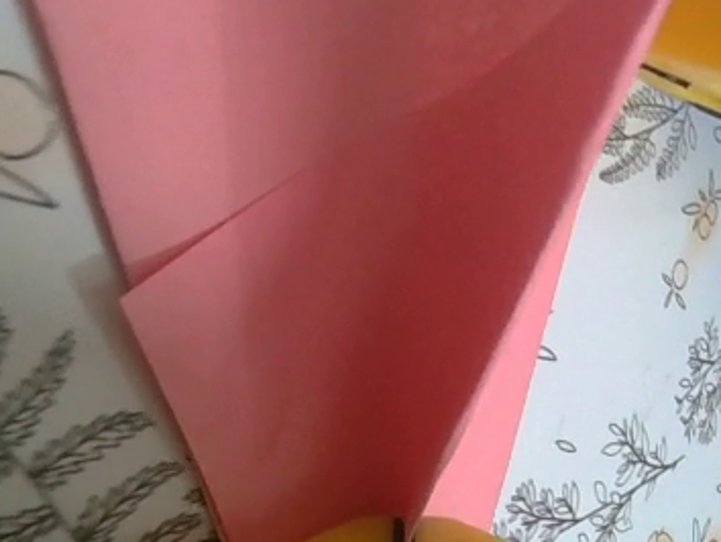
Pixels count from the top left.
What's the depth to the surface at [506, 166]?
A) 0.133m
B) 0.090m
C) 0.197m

B) 0.090m

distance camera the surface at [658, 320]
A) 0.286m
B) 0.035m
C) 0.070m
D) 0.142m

D) 0.142m

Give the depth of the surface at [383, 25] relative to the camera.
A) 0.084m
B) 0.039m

A) 0.084m

